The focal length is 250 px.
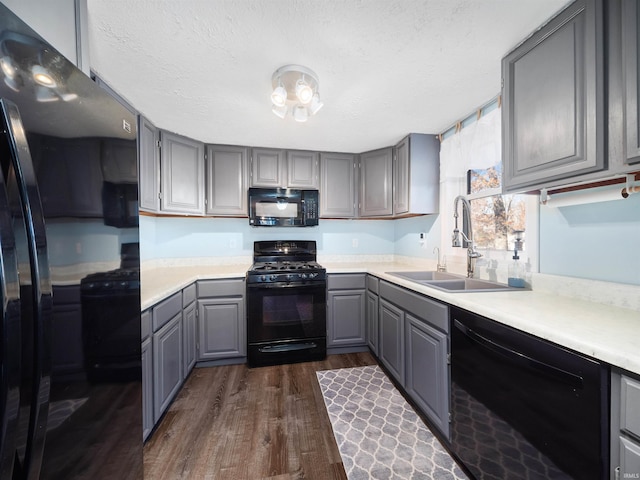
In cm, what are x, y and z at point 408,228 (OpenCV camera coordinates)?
(106, -14, 300)

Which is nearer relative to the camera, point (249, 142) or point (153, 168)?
point (153, 168)

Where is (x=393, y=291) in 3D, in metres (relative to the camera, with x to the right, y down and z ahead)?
(0.61, 0.42, 2.06)

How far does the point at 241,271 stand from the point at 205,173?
3.63 ft

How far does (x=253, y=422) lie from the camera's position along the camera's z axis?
1.68 metres

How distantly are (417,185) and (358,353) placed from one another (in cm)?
184

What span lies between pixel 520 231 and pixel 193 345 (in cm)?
275

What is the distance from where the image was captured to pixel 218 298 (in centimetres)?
237

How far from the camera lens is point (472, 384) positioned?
1244 millimetres

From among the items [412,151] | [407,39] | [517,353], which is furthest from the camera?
[412,151]

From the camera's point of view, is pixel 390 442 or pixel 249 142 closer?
pixel 390 442

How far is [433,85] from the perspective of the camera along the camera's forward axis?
1.62 metres

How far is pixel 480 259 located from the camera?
1.95m

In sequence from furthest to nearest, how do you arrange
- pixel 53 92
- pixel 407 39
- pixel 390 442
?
1. pixel 390 442
2. pixel 407 39
3. pixel 53 92

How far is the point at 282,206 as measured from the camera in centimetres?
273

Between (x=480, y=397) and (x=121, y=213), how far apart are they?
1.71 m

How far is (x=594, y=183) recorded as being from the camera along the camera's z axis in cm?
117

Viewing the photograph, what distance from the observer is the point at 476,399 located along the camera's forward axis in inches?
48.1

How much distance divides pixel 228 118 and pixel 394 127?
4.75 feet

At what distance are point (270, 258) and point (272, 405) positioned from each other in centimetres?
152

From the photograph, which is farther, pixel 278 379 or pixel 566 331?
pixel 278 379

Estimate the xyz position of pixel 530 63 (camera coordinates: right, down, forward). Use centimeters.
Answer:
(103, -87, 123)

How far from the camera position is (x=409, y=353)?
71.9 inches
